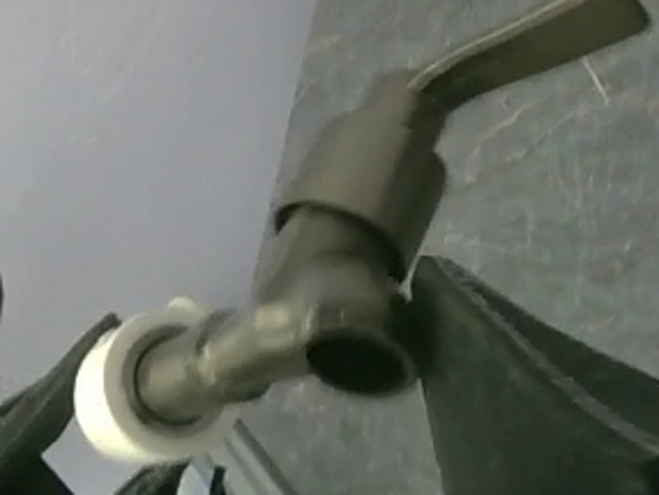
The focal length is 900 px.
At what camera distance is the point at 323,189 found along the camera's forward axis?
16.7 centimetres

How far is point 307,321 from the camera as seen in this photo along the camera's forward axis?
14.7 centimetres

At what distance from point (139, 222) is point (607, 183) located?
0.508 m

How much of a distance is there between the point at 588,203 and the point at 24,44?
0.530 metres

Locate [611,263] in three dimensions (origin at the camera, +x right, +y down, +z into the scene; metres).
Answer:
(0.119, 0.006, 0.405)

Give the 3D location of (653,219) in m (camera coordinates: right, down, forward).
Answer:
(0.131, -0.012, 0.386)

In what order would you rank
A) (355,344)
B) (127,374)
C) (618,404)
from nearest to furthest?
(618,404) → (355,344) → (127,374)

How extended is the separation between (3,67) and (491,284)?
0.487m

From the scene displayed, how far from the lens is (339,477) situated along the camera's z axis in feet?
1.947

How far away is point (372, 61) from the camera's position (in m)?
0.649

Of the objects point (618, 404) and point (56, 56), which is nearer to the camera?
point (618, 404)

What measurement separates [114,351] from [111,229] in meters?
0.616

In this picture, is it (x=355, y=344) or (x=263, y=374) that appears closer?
(x=355, y=344)

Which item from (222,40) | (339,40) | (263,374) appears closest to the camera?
(263,374)

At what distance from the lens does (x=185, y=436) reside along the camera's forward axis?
0.726ft

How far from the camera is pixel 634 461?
7.7 centimetres

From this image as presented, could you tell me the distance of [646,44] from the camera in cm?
40.4

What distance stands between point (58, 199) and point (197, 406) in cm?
62.9

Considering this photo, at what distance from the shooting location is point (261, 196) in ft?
2.845

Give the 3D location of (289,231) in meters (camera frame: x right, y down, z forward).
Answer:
(-0.008, -0.003, 0.170)

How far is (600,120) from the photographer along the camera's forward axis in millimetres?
425

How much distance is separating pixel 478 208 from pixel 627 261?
4.65 inches

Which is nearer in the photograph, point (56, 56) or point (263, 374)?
point (263, 374)
